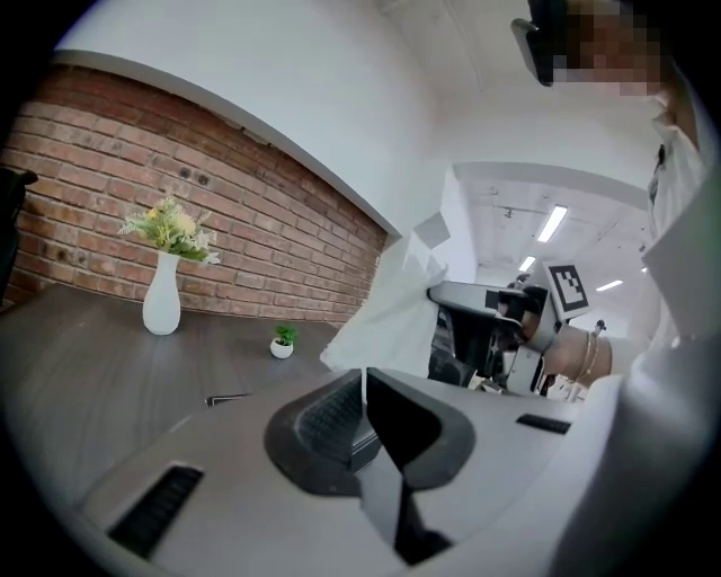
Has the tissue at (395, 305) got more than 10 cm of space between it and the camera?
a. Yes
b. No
a
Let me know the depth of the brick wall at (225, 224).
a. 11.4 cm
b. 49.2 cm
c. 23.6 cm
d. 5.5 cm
b
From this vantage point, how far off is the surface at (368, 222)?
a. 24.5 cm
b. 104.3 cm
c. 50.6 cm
b
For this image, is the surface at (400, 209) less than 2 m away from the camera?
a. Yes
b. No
a
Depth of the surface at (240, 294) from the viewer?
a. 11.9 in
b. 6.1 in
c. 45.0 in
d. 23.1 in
d
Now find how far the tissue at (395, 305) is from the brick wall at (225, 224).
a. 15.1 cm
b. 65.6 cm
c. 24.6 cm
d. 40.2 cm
b
